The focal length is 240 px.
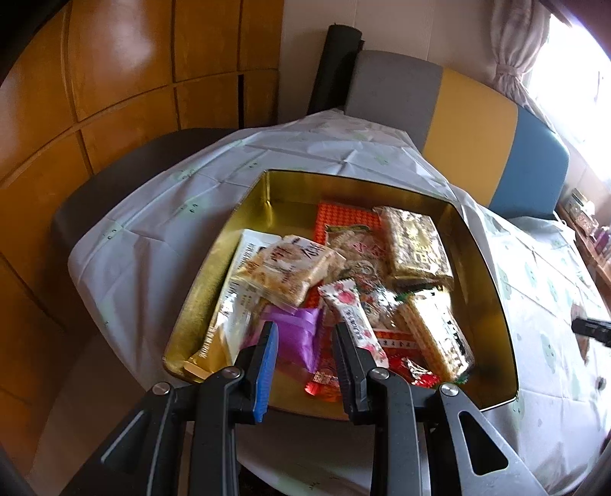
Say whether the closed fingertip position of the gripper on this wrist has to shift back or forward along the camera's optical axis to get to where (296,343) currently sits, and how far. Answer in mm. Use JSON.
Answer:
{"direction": "forward", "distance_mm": 33}

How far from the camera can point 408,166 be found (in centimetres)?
47.6

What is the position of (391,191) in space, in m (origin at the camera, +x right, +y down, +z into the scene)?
(0.121, -0.102, 0.291)

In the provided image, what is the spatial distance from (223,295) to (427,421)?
18.2cm

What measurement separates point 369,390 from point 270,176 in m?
0.29

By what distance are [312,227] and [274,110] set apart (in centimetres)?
127.4

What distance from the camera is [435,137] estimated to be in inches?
29.25

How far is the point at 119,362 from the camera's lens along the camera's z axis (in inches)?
6.66

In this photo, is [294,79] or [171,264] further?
[294,79]

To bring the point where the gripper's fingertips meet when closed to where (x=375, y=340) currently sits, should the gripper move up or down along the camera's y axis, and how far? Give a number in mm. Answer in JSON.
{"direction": "down", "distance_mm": 23}

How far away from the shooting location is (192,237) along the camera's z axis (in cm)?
26.2

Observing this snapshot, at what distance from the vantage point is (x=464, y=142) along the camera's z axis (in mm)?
688

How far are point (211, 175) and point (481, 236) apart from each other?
1.537 feet

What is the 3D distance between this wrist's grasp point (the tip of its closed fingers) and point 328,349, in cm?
6.3

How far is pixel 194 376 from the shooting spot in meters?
0.15

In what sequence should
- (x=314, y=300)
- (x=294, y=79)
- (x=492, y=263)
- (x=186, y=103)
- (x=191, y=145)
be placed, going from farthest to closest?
1. (x=294, y=79)
2. (x=186, y=103)
3. (x=191, y=145)
4. (x=492, y=263)
5. (x=314, y=300)

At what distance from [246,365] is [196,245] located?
21.1cm

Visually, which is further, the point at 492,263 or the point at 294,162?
the point at 294,162

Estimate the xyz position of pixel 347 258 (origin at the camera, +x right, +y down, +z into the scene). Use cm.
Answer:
(4.7, -0.9, 24.5)

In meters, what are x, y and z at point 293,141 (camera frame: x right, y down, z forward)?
(-0.021, -0.290, 0.491)

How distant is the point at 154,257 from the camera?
23.4 centimetres

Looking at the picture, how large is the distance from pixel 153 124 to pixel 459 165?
1175 millimetres

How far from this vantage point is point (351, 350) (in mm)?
92

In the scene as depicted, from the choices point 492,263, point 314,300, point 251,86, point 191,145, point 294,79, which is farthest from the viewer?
point 294,79

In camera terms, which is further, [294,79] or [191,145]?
[294,79]

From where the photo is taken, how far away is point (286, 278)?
19.7 centimetres

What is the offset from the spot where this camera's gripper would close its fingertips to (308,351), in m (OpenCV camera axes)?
(0.004, 0.027, 0.032)
